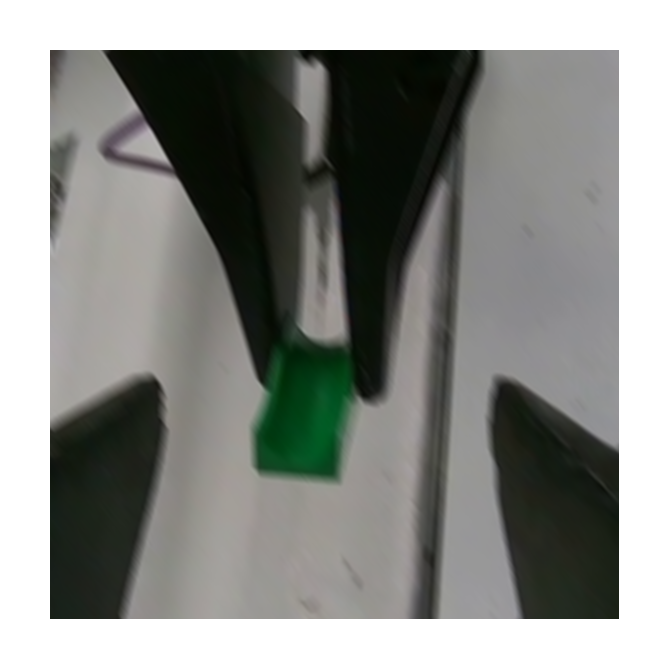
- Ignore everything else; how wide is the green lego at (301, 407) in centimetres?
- 1.7 centimeters, roughly.
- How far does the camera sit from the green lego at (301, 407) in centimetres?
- About 14.4 centimeters.
